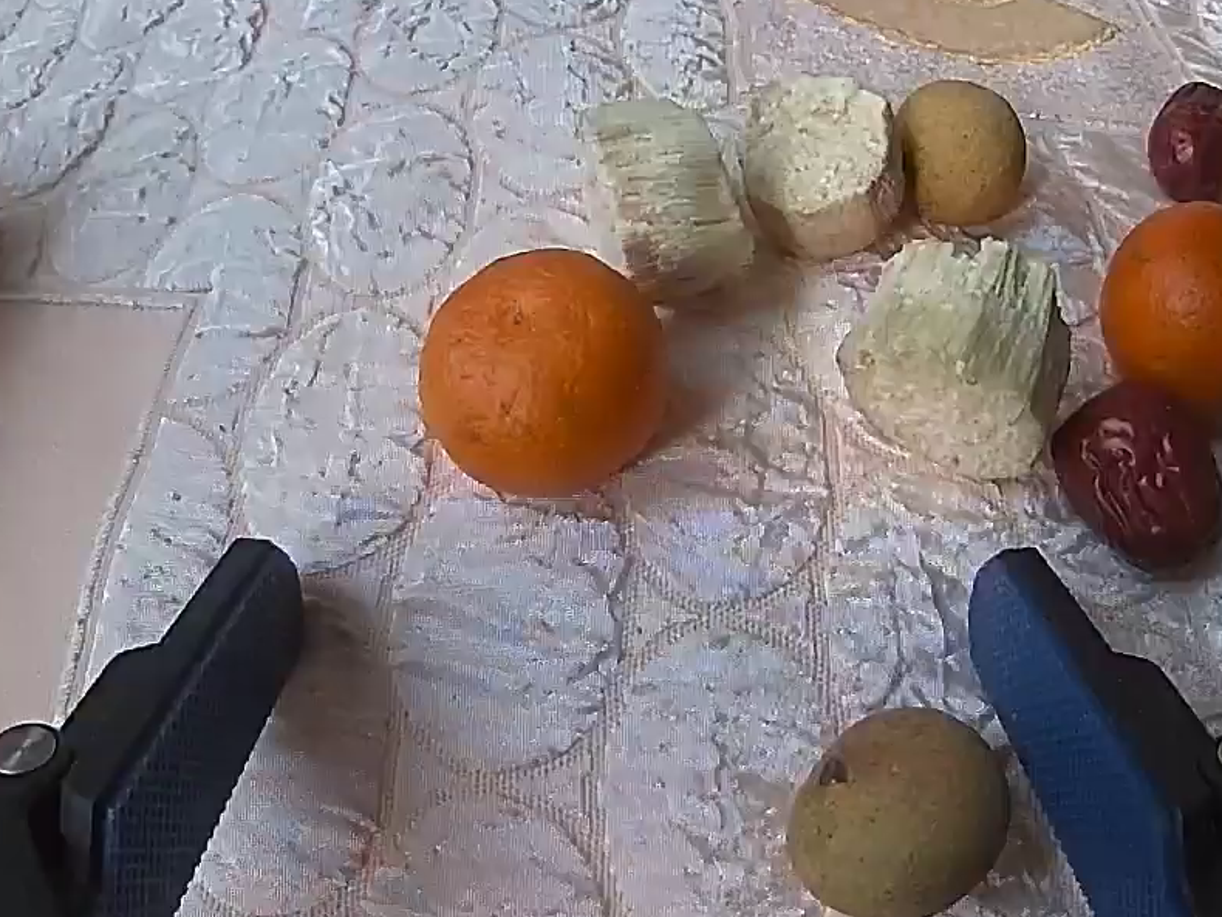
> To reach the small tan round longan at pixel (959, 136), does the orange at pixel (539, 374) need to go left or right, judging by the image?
right
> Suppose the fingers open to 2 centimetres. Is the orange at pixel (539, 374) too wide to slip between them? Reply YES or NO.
YES
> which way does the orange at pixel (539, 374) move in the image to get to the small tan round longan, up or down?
up
